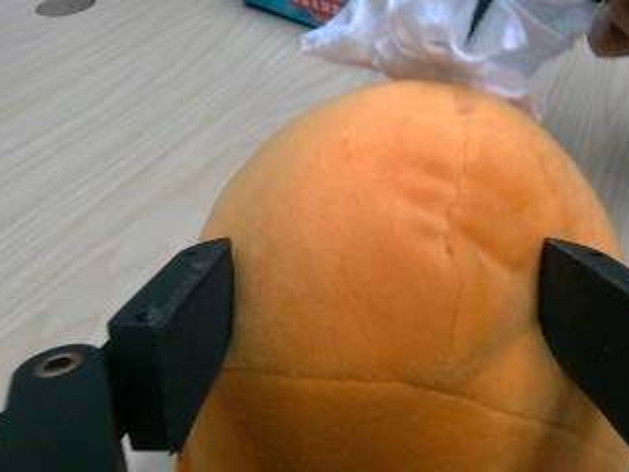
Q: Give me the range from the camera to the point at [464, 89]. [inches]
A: 4.3 in.
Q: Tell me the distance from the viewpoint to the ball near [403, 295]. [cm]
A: 8.3 cm.
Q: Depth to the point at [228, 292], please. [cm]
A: 8.9 cm.
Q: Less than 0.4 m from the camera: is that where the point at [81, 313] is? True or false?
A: True.
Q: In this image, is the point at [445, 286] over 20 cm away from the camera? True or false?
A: False.
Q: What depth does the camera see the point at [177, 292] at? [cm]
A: 7.0 cm.
